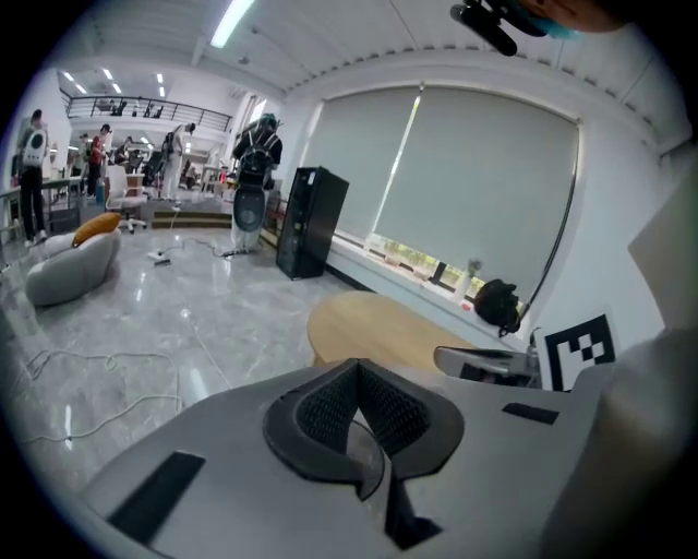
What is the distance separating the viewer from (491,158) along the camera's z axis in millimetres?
1023

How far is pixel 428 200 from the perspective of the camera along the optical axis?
56.46 inches

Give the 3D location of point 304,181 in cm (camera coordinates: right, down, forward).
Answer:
(-44.1, -86.8, 131.2)

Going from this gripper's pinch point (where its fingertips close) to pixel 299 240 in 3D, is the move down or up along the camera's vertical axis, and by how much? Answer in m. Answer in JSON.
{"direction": "up", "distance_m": 0.403}

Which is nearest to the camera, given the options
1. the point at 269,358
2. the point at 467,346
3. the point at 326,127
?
the point at 467,346

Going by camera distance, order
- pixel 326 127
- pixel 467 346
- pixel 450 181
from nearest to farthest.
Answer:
pixel 467 346, pixel 450 181, pixel 326 127

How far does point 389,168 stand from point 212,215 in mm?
2890

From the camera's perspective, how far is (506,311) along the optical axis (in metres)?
0.970

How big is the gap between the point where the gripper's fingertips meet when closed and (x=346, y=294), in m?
0.543

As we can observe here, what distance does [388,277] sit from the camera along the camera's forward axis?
5.115 feet

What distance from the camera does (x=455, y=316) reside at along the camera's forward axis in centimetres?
124.7

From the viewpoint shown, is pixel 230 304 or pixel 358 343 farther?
pixel 230 304

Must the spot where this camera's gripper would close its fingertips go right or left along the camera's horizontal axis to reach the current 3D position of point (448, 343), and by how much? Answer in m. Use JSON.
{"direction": "right", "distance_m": 0.332}

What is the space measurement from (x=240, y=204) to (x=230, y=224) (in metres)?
1.465

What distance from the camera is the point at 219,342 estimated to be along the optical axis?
68.1 cm

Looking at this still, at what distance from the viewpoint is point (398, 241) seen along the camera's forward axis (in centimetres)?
166.8

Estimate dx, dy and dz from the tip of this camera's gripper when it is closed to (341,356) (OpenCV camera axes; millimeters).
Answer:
(-37, 121, 245)

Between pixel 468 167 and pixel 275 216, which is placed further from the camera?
pixel 275 216

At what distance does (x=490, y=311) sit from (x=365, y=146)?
217.1 cm

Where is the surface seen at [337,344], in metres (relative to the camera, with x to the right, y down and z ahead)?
(-0.042, 0.158, 0.387)

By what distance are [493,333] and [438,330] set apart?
0.934 meters

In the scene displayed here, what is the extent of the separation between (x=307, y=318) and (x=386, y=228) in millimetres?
1224

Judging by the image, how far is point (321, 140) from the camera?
2082 millimetres

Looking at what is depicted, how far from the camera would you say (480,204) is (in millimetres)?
1174

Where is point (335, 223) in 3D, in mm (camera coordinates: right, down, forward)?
(-192, -564, 1599)

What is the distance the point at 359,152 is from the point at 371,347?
2222mm
